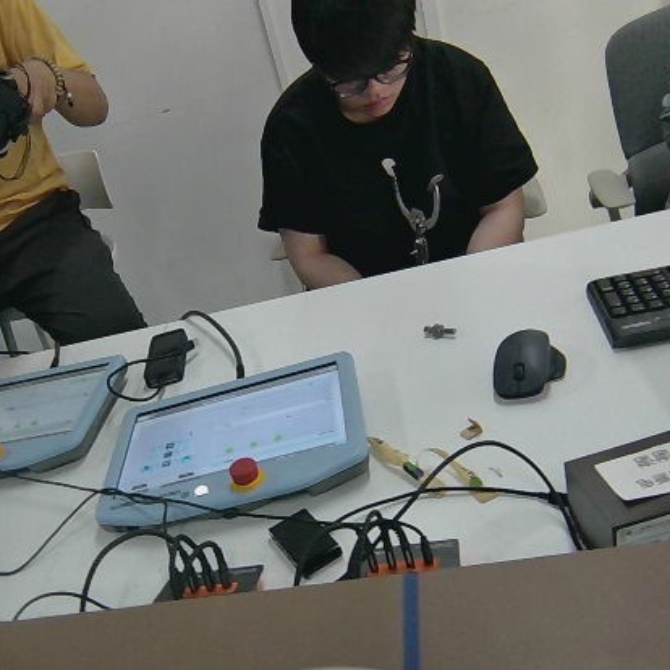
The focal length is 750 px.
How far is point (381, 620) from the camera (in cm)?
47.9
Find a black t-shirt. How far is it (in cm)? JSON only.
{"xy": [452, 128], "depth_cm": 138.5}
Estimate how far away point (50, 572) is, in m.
0.782
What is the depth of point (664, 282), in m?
0.858
